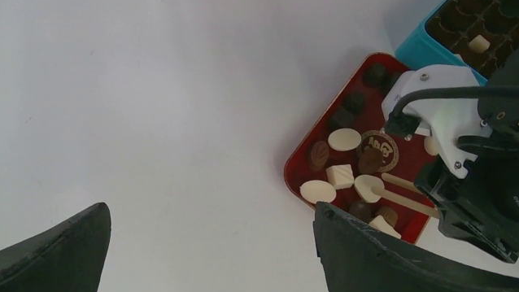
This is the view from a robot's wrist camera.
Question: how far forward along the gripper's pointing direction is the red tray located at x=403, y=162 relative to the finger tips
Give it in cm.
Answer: About 19.8 cm

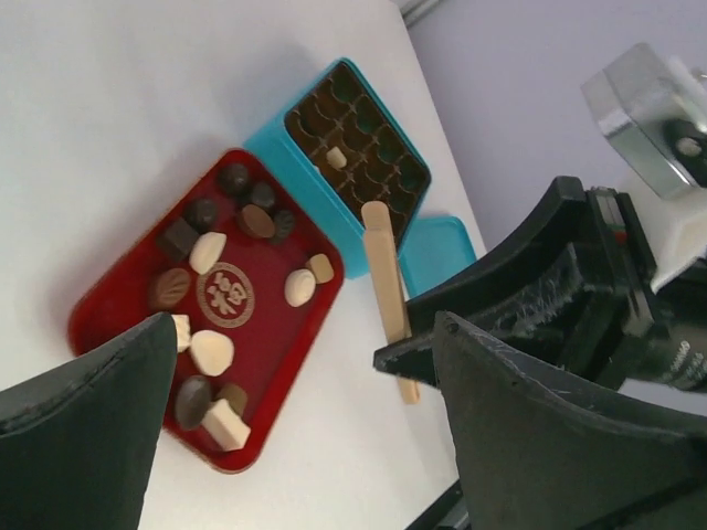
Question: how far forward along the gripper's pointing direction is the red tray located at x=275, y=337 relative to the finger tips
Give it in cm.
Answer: About 13.4 cm

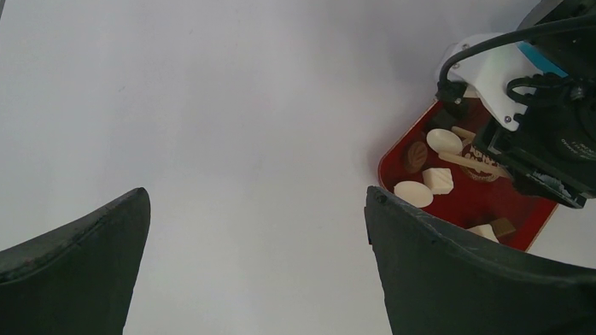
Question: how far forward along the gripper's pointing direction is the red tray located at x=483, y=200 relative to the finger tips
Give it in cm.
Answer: About 13.1 cm

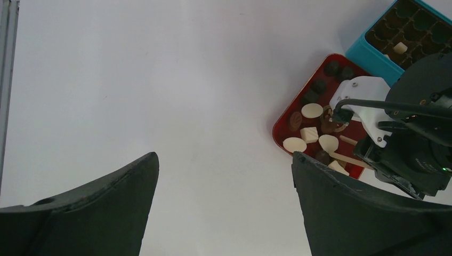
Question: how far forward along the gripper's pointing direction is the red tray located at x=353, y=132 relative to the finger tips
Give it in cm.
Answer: About 18.6 cm

